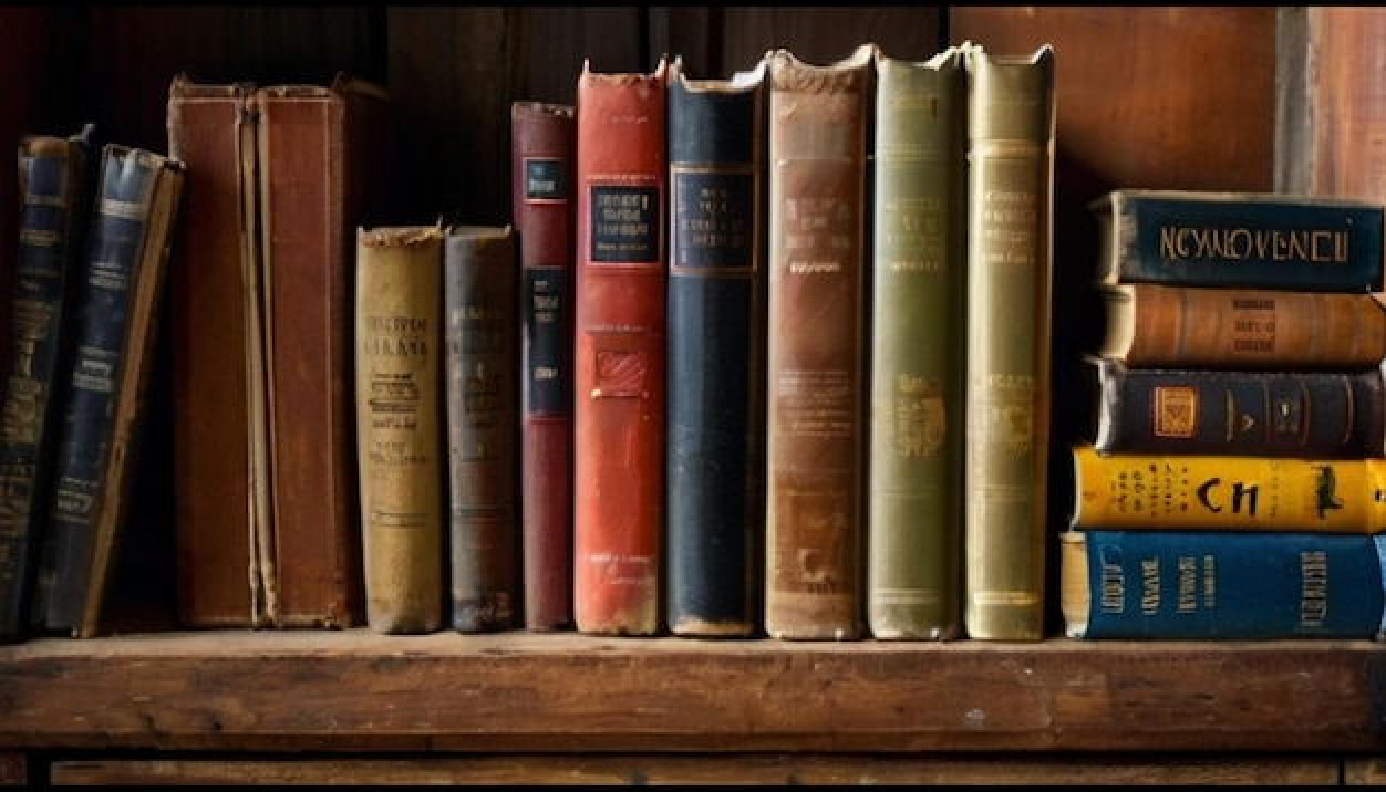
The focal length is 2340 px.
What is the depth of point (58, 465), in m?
0.960
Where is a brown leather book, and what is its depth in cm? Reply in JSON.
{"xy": [818, 346], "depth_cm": 95.3}
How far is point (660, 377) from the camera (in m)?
0.965
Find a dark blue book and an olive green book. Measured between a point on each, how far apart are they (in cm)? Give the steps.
Dark blue book: at (714, 355), depth ≈ 95.7 cm
Olive green book: at (1008, 341), depth ≈ 95.1 cm
Difference in the image plane ≈ 12.0 cm
Depth difference = 95.7 - 95.1 = 0.6 cm
Straight-line distance = √(difference in the image plane² + depth difference²) = √(12.0² + 0.6²) = 12.0 cm
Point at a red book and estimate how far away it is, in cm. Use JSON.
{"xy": [618, 355], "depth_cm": 96.0}
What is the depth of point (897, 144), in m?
0.950
